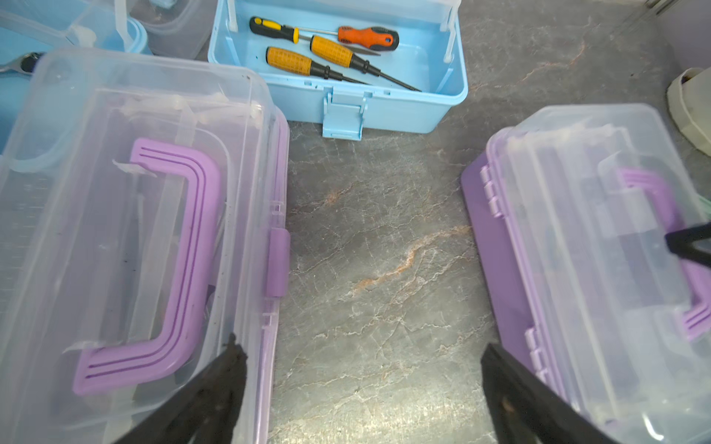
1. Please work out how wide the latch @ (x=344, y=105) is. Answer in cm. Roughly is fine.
5
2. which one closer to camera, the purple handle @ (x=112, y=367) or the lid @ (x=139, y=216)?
purple handle
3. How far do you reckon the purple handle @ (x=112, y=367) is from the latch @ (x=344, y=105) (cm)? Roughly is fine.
26
